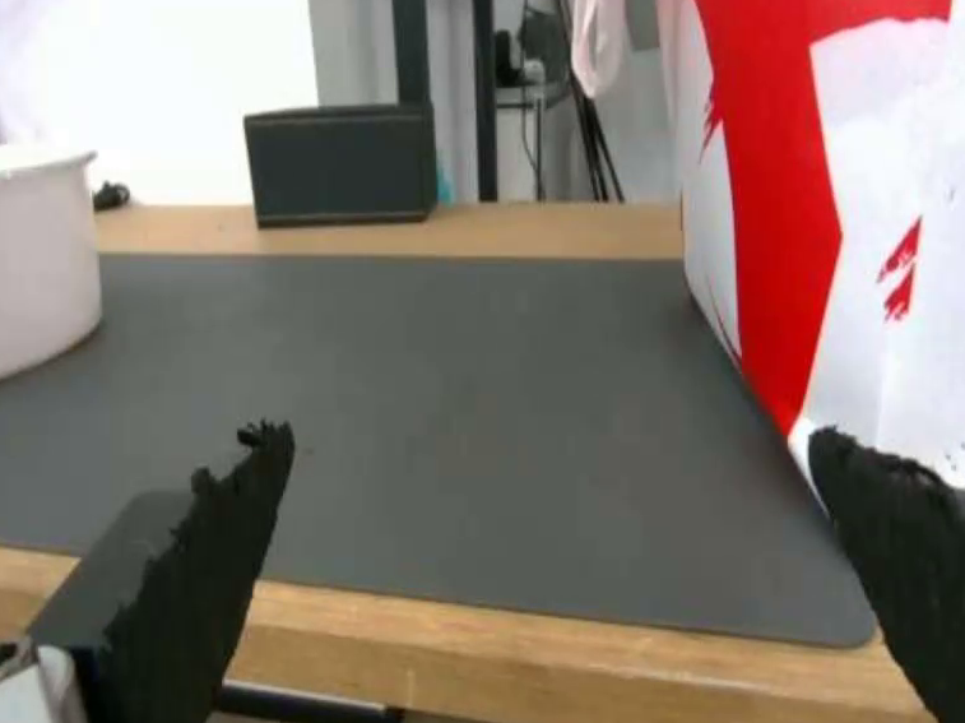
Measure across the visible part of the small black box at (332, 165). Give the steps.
True size ≈ 21.1 cm
Edge pixels: (250, 169), (435, 161)
Size in pixels = √((435 − 250)² + (169 − 161)²) = 185 px
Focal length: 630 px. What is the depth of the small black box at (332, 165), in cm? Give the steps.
Depth = focal length × true size / size in pixels = 630 × 21.1 / 185 = 71.9 cm
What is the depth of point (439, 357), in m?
0.381
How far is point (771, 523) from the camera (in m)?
0.237
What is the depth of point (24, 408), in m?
0.352
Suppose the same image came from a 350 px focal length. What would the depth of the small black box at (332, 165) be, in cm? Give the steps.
Depth = focal length × true size / size in pixels = 350 × 21.1 / 185 = 39.9 cm
